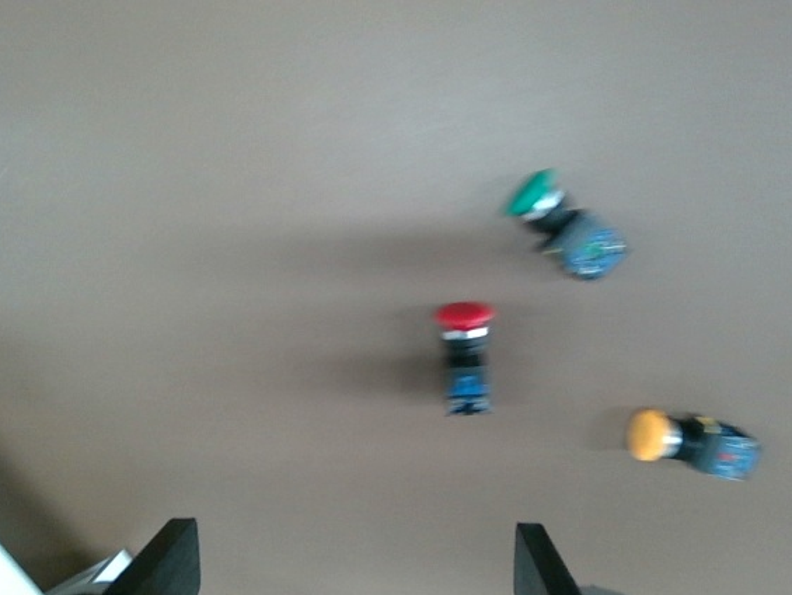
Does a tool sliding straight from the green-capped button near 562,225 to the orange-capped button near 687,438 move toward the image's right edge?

yes

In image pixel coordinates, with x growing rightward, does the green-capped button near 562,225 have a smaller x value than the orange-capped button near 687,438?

yes

